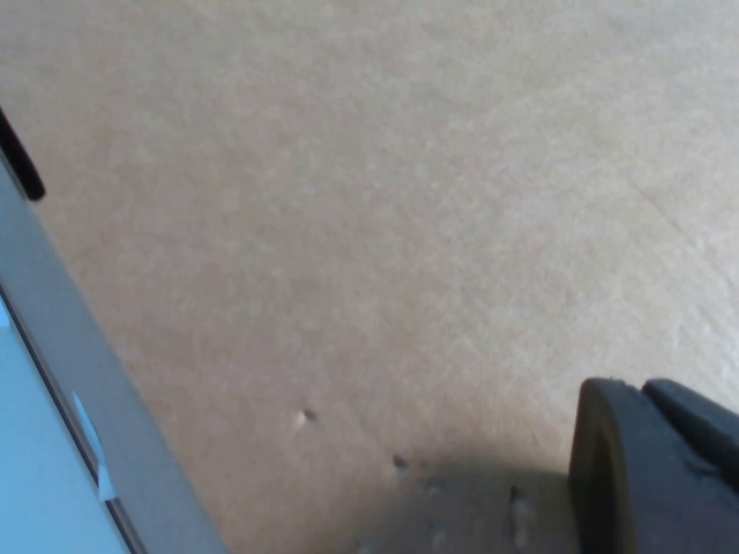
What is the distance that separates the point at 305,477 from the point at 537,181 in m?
0.084

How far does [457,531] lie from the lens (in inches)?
4.59

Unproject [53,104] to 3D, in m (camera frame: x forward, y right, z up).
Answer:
(0.149, -0.065, 0.039)

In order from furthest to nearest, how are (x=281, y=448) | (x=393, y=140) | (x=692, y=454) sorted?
1. (x=393, y=140)
2. (x=281, y=448)
3. (x=692, y=454)

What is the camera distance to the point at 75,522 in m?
0.340

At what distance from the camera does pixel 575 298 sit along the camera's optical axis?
14.4 cm

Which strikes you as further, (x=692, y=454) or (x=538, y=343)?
(x=538, y=343)

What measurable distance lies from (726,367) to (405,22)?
0.111 meters

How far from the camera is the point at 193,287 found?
0.132 m

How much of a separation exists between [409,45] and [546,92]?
36mm

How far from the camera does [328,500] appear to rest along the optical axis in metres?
0.117

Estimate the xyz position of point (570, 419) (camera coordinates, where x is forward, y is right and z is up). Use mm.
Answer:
(130, 38, -25)

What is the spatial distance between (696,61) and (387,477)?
0.144 m

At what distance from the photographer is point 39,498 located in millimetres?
350

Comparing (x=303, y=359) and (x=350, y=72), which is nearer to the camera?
(x=303, y=359)

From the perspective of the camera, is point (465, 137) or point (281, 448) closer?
point (281, 448)

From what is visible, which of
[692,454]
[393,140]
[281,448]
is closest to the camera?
[692,454]

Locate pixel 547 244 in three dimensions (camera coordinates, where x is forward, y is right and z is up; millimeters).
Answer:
(150, 40, 9)

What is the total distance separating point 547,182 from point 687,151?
40 mm

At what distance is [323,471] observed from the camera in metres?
0.119

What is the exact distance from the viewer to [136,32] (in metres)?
0.162

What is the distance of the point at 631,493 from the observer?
81mm

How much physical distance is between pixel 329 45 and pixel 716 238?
10.0 cm
